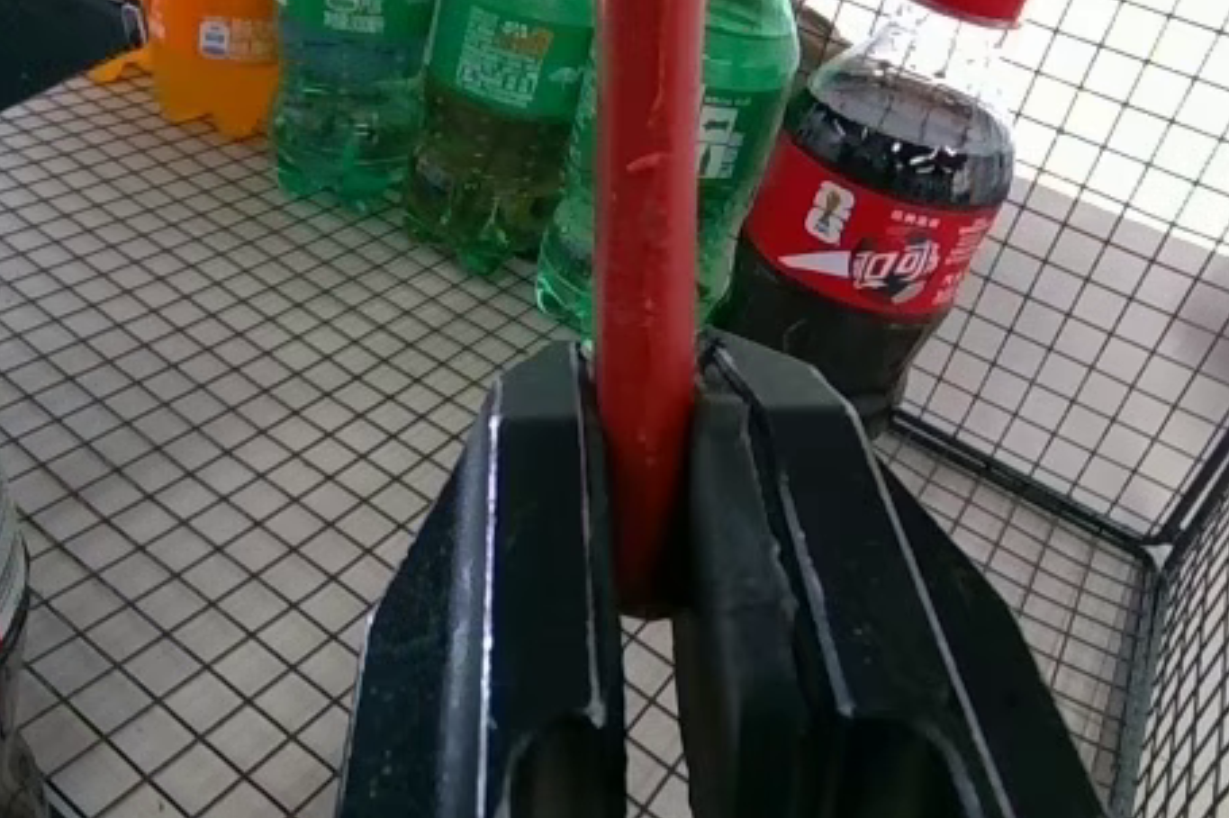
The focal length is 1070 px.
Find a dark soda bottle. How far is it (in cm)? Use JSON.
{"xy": [890, 179], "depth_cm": 26.9}
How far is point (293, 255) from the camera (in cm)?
38.5
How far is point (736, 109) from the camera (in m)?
0.312
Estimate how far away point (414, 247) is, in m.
0.406
